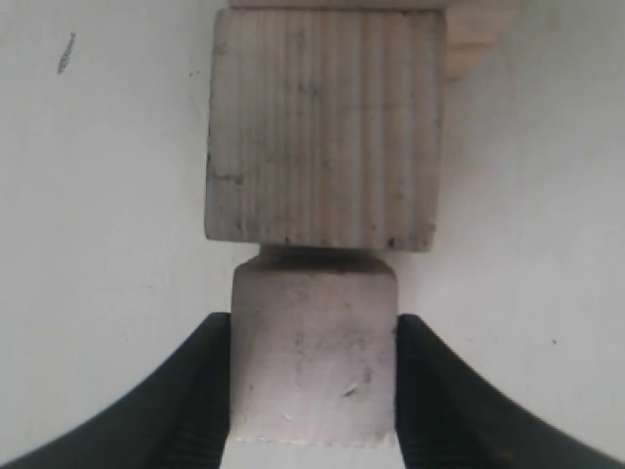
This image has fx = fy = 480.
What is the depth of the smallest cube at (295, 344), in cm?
10.0
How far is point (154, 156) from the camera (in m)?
0.154
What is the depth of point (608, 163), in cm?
14.3
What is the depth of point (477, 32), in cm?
10.8
